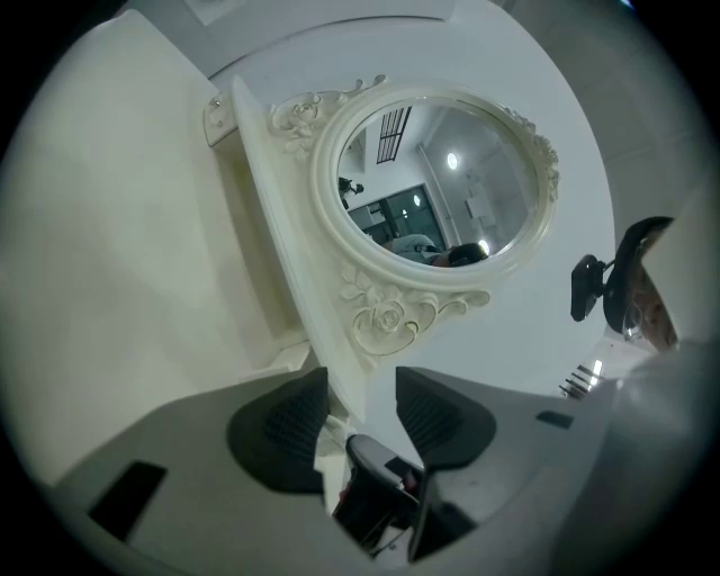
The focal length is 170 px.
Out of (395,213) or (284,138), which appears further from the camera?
(395,213)

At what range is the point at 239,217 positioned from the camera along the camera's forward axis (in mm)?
260

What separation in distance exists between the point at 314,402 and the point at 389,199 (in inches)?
208.80

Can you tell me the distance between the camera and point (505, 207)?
338.7 centimetres

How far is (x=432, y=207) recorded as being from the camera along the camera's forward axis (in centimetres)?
462.3

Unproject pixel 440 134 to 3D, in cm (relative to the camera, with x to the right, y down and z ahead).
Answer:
(255.7, -484.4, 407.9)

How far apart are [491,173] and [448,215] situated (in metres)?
1.72

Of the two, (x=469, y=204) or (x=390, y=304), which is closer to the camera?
(x=390, y=304)

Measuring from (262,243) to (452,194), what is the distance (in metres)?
5.56

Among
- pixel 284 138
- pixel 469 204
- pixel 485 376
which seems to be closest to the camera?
pixel 284 138

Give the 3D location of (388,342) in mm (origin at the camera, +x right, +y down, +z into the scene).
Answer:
(58, 122, 340)

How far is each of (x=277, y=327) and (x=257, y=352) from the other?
0.230 ft

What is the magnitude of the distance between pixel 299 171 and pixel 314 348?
0.34m

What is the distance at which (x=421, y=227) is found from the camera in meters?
4.69

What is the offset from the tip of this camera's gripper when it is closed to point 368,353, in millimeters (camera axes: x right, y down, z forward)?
(8, 93, 230)

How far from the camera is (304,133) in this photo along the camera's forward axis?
0.29 m

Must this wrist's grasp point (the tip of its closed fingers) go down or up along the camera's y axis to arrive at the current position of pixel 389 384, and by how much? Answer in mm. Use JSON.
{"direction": "down", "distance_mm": 199}

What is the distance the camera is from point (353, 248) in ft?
1.01

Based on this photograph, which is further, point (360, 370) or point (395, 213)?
point (395, 213)

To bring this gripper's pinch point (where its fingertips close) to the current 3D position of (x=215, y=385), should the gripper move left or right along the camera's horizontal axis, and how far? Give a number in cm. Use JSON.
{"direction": "left", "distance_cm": 15.5}

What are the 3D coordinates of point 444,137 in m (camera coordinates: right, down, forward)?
(2.643, -4.632, 4.005)

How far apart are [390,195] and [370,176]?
0.86 metres

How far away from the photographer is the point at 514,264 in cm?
30.6

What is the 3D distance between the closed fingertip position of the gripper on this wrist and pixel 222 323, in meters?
0.18

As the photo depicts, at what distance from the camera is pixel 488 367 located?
373 mm

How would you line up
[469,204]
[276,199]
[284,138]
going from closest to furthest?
1. [276,199]
2. [284,138]
3. [469,204]

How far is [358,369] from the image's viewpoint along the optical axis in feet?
1.07
